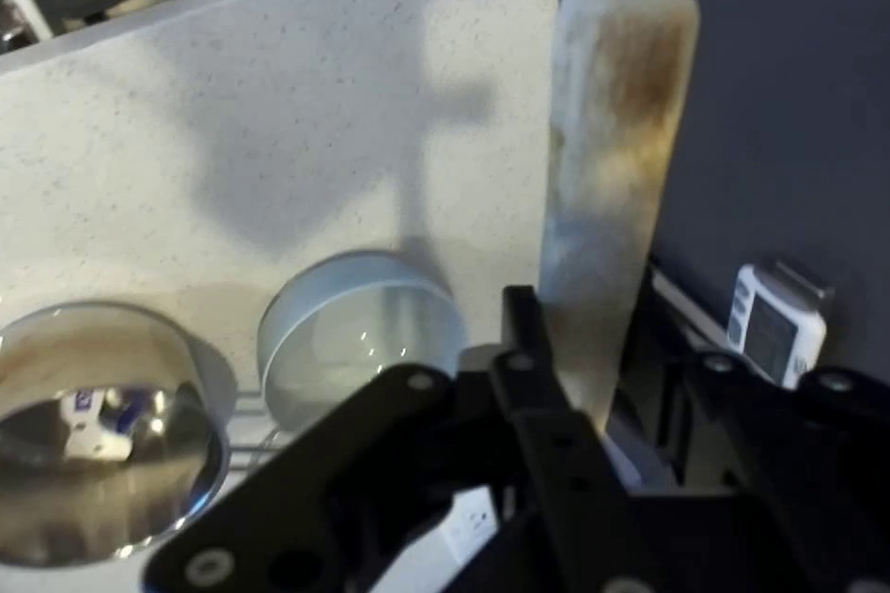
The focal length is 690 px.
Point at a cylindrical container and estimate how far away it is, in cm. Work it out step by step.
Location: (88, 463)
Endpoints: (21, 319), (113, 556)
Apparent size = √((113 − 21)² + (556 − 319)²) = 254 px
True size ≈ 17.5 cm
Distance from the camera = focal length × true size / apparent size = 690 × 17.5 / 254 = 47.5 cm
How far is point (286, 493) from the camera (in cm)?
9.3
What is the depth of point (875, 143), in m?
0.308
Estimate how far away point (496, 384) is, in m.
0.121
